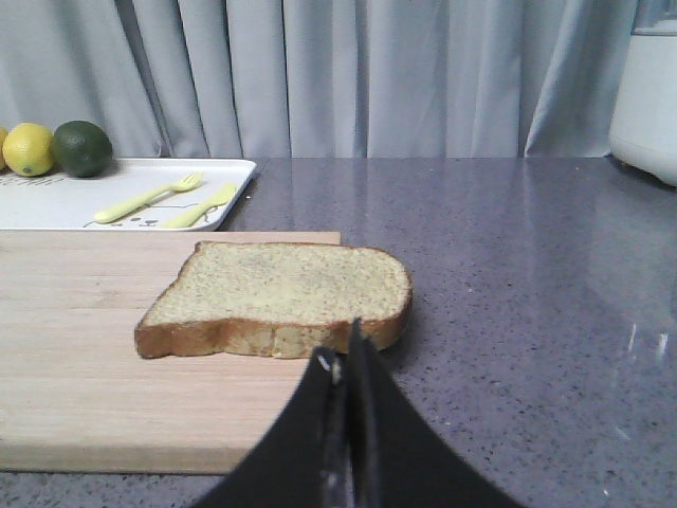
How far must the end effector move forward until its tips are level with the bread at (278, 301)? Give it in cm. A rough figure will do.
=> 16 centimeters
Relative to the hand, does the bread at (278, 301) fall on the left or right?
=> left
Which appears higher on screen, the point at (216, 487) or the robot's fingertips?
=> the robot's fingertips
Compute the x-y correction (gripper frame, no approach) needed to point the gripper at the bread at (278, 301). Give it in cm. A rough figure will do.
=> 4 centimeters left, 6 centimeters down
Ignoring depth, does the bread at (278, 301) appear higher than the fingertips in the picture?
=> yes
